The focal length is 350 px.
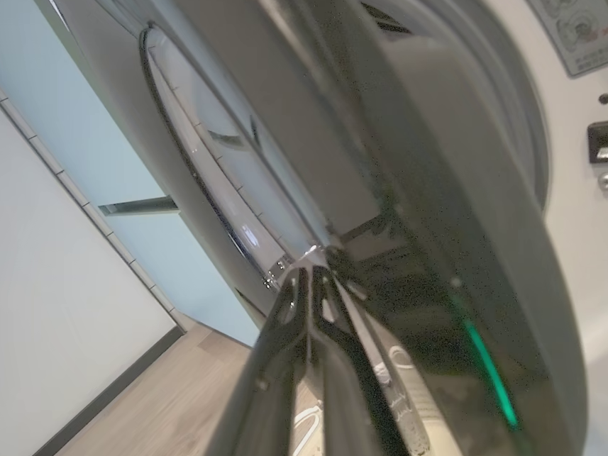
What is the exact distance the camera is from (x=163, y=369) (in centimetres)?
88.8

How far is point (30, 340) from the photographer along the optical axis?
0.952 metres

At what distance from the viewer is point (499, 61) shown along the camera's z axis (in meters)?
0.149

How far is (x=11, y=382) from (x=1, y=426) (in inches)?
4.79

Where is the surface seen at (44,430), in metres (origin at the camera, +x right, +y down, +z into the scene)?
(-0.663, 0.518, 0.852)

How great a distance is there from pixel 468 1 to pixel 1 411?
131.8 cm

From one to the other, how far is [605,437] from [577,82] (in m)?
0.275

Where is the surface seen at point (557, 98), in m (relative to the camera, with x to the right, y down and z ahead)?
(0.107, -0.055, 0.141)

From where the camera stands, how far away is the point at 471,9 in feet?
0.473

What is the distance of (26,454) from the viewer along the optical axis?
0.808 m

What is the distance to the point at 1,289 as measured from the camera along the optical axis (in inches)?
34.96

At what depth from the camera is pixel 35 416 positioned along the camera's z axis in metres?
0.909

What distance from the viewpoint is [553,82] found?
0.139 metres

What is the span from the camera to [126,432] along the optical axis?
75.2cm

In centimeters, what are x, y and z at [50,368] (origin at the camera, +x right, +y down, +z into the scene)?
(-74.6, 41.4, 99.8)

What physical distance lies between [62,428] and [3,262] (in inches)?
17.71

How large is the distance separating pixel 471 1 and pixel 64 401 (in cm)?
120.5
